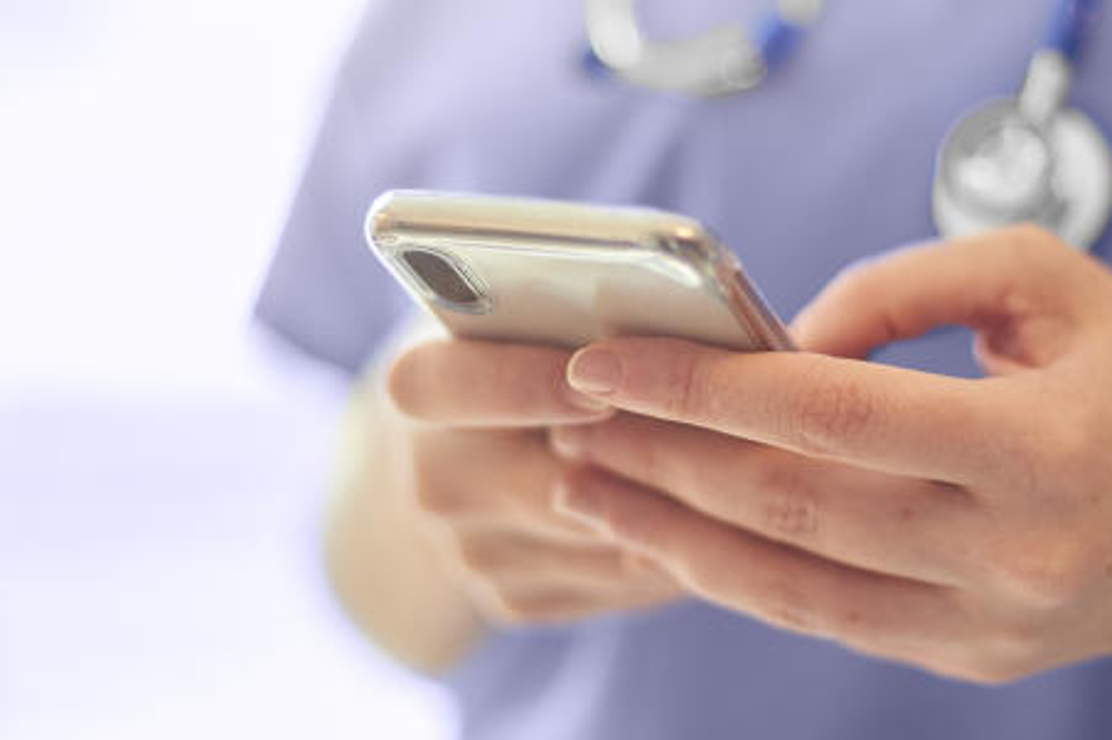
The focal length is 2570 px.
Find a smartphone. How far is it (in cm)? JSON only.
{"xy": [569, 271], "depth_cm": 53.9}
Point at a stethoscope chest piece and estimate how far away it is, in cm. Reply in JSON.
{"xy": [1027, 165], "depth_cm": 66.3}
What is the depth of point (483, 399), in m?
0.601
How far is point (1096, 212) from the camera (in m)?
0.666
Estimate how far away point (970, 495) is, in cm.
56.1
